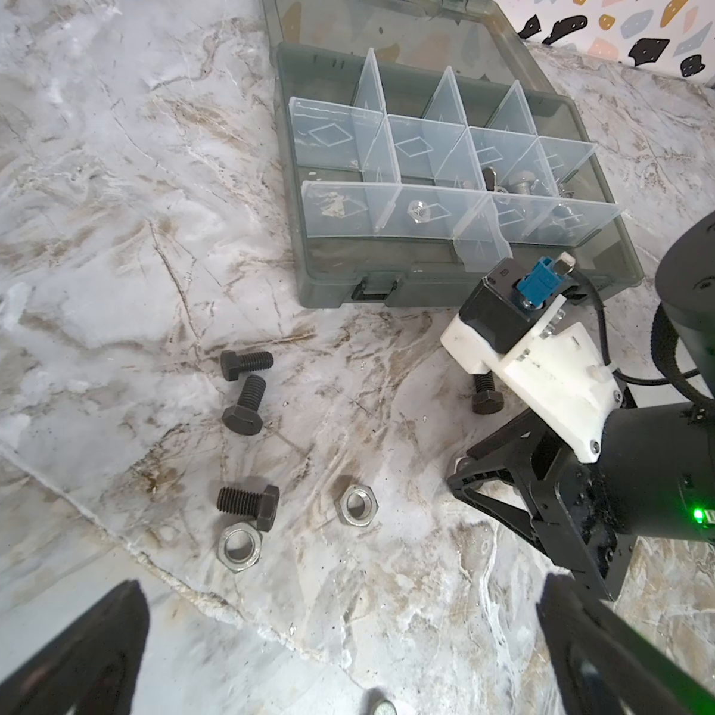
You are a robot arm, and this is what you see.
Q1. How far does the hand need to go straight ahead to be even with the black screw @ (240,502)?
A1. 11.2 centimeters.

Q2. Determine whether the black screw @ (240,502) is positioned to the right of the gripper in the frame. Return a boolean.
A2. False

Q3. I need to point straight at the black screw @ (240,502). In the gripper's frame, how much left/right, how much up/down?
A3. Left 6.1 centimeters / down 7.9 centimeters.

